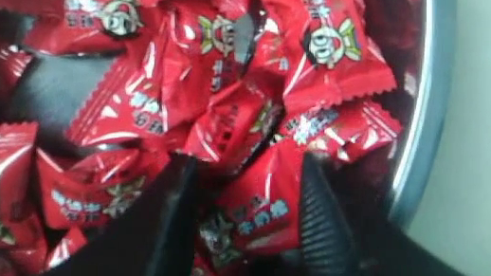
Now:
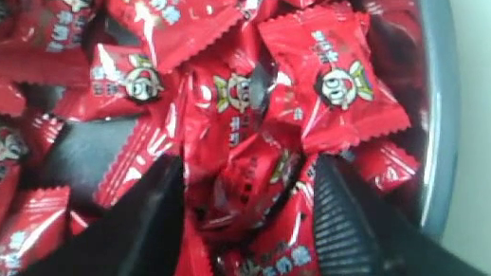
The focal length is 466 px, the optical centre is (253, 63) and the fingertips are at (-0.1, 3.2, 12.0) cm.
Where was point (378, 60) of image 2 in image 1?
[372, 16]
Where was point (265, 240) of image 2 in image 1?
[241, 191]
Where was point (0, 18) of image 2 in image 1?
out of view
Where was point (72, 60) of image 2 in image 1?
out of view
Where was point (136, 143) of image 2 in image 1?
[112, 81]
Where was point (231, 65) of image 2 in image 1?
[218, 7]
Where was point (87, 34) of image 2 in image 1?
out of view
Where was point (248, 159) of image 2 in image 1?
[229, 107]
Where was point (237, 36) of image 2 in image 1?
out of view
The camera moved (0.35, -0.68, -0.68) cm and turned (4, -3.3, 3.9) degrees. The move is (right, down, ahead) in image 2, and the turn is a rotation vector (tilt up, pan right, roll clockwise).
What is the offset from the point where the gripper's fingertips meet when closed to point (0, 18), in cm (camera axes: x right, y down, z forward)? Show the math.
Match in image 1: out of view, so can't triangulate
Estimated depth ~ 13.3 cm
Right of the camera = (x - centre x) * depth / focal length = (0 - 253) * 13.3 / 466 = -7.2 cm
Down from the camera = (y - centre y) * depth / focal length = (18 - 63) * 13.3 / 466 = -1.3 cm
Offset = (right, down, depth) - fingertips = (-7.2, -1.3, 13.3) - (-0.1, 3.2, 12.0) = (-7.1, -4.5, 1.3) cm
Would closing now pinch that exact spot? no
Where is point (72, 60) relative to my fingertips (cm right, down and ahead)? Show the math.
Match in image 1: out of view, so can't triangulate
Estimated depth ~ 13.8 cm
Right of the camera = (x - centre x) * depth / focal length = (72 - 253) * 13.8 / 466 = -5.4 cm
Down from the camera = (y - centre y) * depth / focal length = (60 - 63) * 13.8 / 466 = -0.1 cm
Offset = (right, down, depth) - fingertips = (-5.4, -0.1, 13.8) - (-0.1, 3.2, 12.0) = (-5.3, -3.3, 1.8) cm
Would closing now pinch that exact spot? no
